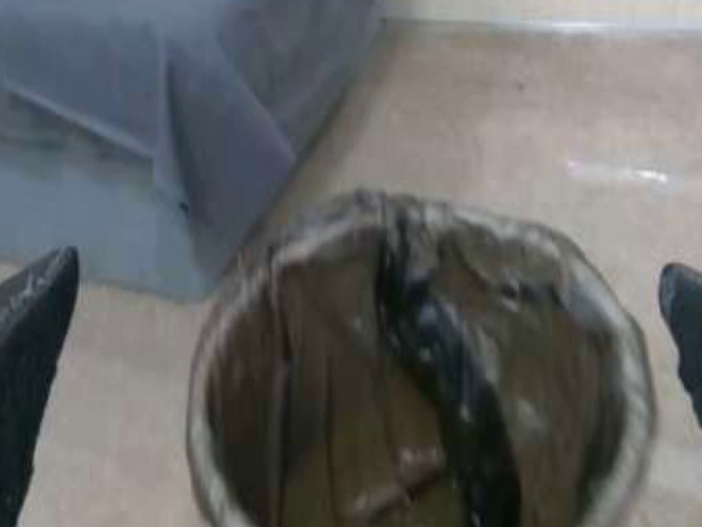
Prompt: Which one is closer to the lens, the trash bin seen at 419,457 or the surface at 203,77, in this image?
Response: The trash bin seen at 419,457.

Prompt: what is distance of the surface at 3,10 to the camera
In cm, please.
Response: I'd say 74.5 cm.

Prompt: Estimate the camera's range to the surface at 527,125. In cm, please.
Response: It's about 107.8 cm away.

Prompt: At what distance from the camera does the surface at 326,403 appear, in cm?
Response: Its depth is about 50.2 cm.

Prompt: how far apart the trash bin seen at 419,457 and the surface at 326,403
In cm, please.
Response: The distance is about 9.6 cm.

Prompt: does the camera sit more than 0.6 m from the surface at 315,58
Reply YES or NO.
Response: YES

